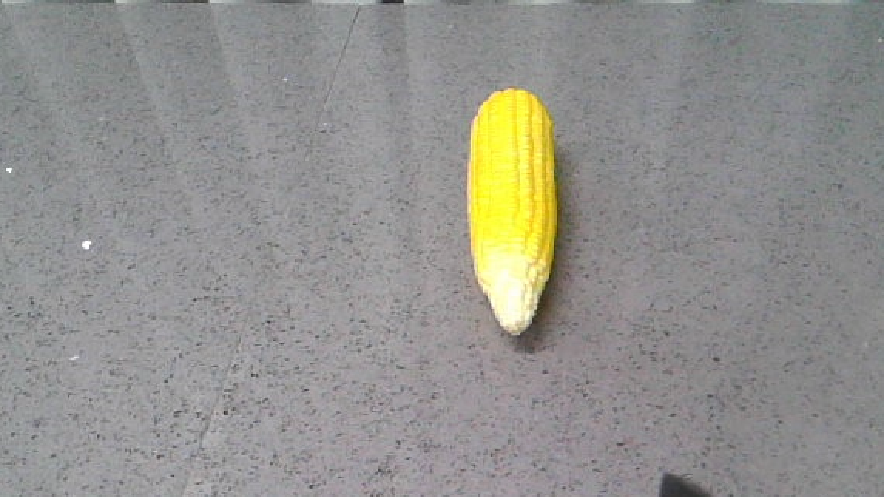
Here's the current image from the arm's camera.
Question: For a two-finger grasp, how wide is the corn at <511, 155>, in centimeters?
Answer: Around 4.5 cm

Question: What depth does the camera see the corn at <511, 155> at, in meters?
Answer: Around 0.411 m

